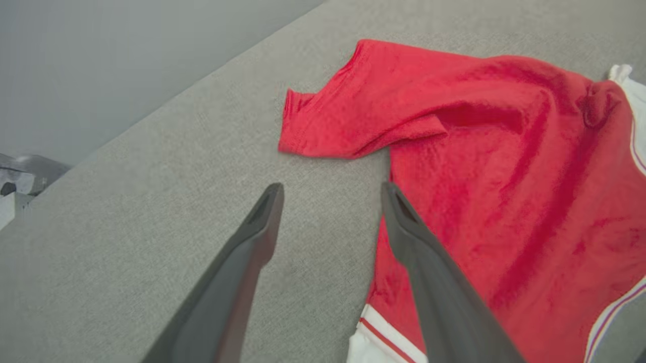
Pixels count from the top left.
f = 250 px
In camera coordinates, the spot at <217, 55> has a depth of 49.2 centimetres.
The camera is separated from the spot at <432, 219> by 20.6 centimetres.
From where the picture was taken, the spot at <123, 144> is about 27.6 centimetres away.
